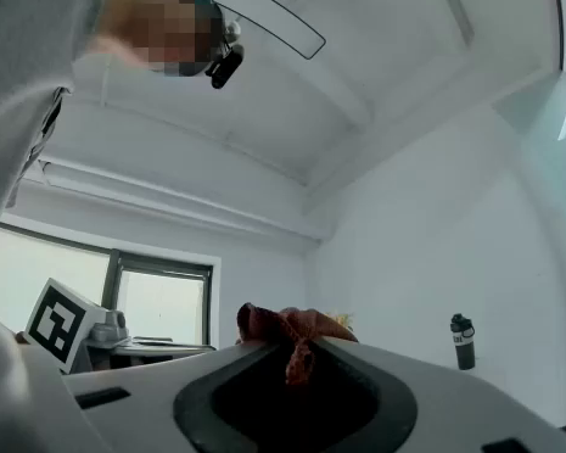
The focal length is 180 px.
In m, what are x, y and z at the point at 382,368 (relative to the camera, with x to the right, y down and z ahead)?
(0.040, 0.057, 0.055)

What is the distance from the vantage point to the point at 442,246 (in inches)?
40.51

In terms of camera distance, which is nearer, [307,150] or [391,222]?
[391,222]

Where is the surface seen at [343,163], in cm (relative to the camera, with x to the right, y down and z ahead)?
(74.6, -79.5, 217.8)

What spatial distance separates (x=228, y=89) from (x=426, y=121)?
201.4cm

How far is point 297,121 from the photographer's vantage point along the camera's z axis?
7.055ft

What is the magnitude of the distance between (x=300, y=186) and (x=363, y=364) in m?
2.804

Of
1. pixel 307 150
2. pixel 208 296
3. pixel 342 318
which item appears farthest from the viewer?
pixel 307 150

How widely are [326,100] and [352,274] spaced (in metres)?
1.979

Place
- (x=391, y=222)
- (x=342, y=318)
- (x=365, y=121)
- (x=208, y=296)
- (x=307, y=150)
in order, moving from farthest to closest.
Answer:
(x=307, y=150) → (x=365, y=121) → (x=208, y=296) → (x=391, y=222) → (x=342, y=318)

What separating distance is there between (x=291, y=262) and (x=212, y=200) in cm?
119.5

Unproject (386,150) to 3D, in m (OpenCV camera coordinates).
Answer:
(1.043, -0.806, 1.670)

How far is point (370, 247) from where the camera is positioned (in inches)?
60.67

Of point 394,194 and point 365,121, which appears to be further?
point 365,121

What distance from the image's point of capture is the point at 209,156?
2012 mm

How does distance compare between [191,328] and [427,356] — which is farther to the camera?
[191,328]

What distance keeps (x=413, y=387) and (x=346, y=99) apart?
95.29 inches

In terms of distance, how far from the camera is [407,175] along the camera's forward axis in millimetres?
1399

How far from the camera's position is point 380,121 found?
6.021ft

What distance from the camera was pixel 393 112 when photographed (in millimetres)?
1700

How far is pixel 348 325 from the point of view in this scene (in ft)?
2.823

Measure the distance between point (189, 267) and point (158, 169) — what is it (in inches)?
39.21

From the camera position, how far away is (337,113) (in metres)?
2.074
